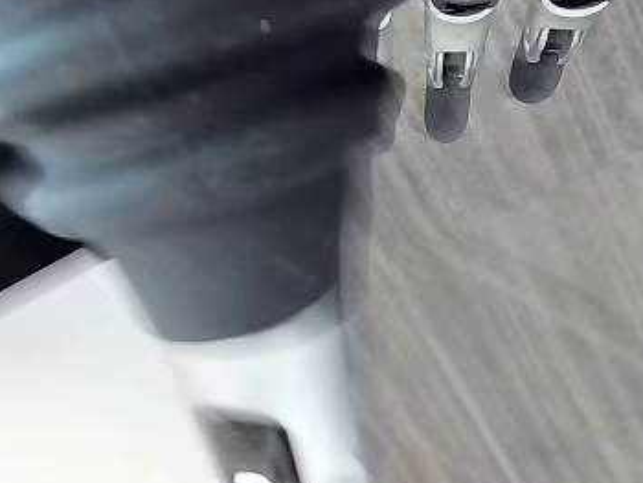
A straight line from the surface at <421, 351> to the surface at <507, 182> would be 272mm long.
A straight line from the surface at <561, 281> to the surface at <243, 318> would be 681mm long.
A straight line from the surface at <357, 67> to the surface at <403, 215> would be 671mm long.
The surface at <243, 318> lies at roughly 60mm from the camera.
